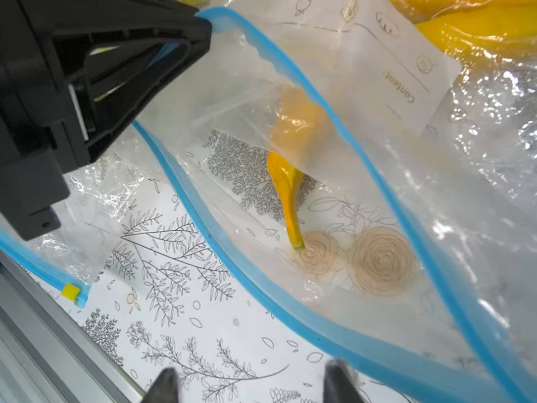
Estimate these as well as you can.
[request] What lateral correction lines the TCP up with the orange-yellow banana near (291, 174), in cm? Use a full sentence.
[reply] Taken left-right from the claw, the orange-yellow banana near (291, 174) is located 2.8 cm to the right.
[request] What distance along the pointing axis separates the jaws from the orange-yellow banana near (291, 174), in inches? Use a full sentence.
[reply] The fingertips would draw level with the orange-yellow banana near (291, 174) after a forward move of 5.2 in.
